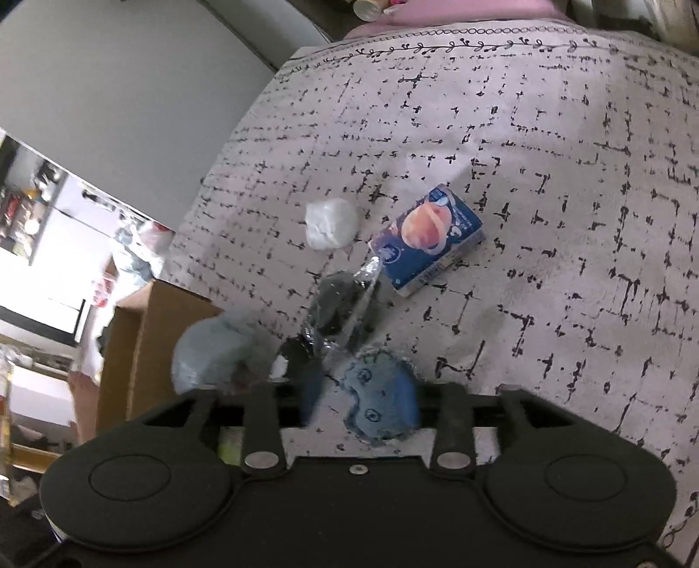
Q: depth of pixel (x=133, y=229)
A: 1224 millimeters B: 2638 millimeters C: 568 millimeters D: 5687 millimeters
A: A
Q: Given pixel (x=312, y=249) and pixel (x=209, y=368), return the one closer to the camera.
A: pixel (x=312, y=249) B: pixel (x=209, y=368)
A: B
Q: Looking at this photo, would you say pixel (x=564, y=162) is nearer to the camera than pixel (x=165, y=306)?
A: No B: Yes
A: B
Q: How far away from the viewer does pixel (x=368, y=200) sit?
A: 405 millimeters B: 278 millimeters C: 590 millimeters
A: B
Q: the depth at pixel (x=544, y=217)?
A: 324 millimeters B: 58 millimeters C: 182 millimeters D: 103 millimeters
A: C
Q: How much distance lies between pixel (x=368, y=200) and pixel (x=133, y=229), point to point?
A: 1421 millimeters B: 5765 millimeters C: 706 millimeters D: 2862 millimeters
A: A
